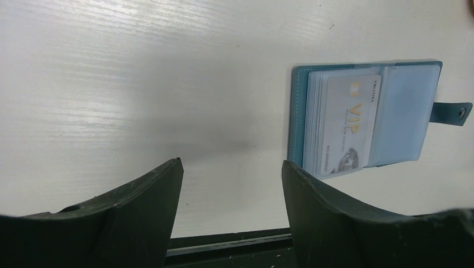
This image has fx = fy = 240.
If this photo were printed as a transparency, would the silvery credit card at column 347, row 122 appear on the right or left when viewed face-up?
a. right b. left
a. right
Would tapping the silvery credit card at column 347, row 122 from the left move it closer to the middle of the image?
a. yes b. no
b. no
